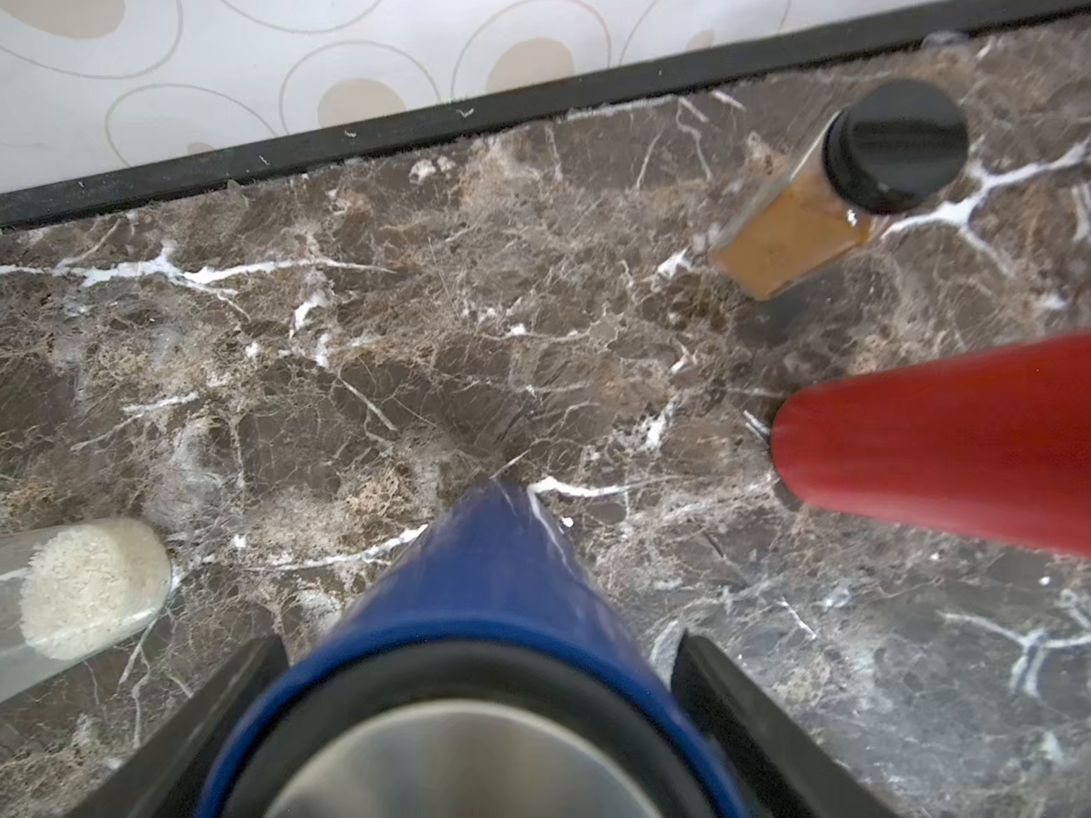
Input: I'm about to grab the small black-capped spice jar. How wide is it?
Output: About 1.7 inches across.
